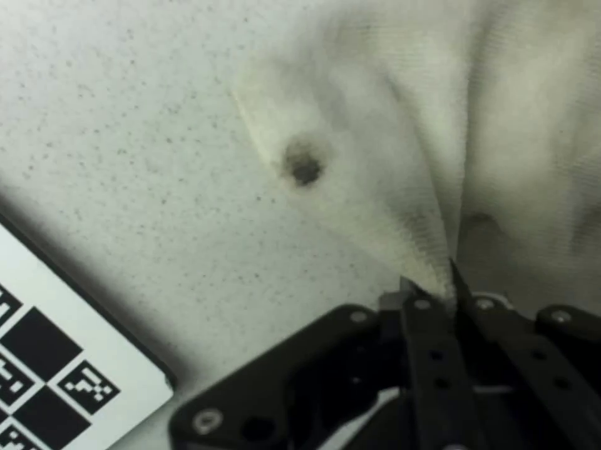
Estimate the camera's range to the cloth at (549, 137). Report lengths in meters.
0.184 m.
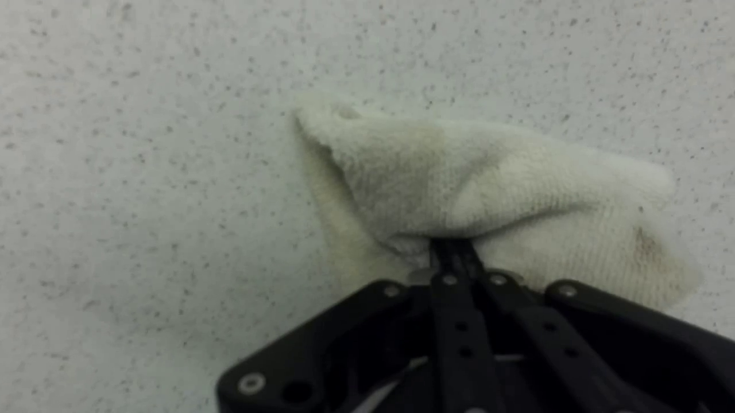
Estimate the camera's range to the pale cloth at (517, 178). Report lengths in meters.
0.142 m.
